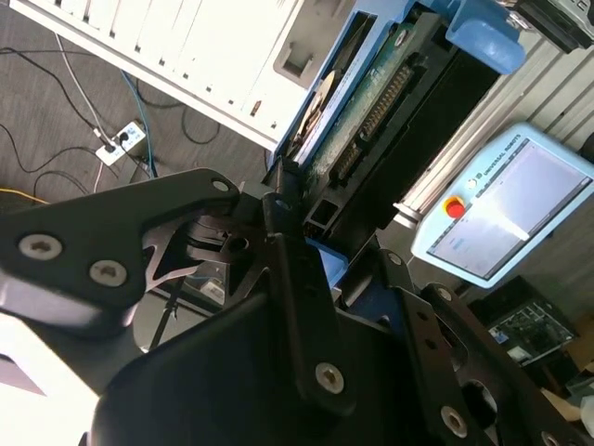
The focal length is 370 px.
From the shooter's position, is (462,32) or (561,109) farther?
(561,109)

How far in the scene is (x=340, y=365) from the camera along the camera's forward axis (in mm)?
68

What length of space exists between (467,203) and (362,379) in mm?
651

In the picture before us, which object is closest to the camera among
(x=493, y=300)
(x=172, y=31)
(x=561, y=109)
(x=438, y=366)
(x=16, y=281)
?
(x=16, y=281)

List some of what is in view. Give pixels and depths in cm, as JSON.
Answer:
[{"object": "disk", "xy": [371, 103], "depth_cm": 11.3}]

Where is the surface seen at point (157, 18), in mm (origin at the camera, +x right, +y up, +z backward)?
(-205, 301, -541)

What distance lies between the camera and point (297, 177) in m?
0.14

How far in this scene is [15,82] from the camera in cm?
141.2

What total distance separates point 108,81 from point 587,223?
7.131ft

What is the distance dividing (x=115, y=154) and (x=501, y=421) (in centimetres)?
168.4

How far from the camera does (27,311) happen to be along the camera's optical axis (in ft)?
0.21

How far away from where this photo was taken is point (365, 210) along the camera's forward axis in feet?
0.40

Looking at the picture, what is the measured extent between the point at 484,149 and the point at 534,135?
3.04 inches

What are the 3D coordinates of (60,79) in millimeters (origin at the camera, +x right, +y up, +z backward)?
(-904, 546, -1404)

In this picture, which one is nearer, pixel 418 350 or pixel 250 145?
pixel 418 350

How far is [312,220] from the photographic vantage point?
0.12 metres

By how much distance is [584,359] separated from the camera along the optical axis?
1.91 m

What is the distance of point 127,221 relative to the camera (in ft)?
0.27
